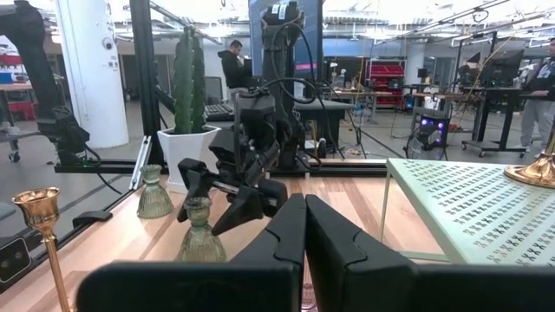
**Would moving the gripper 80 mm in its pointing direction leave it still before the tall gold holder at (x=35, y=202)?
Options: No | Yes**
Yes

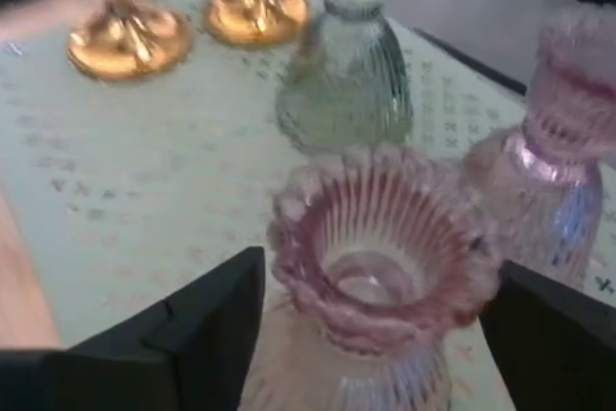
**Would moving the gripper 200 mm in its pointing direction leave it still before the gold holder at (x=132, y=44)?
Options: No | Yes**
No

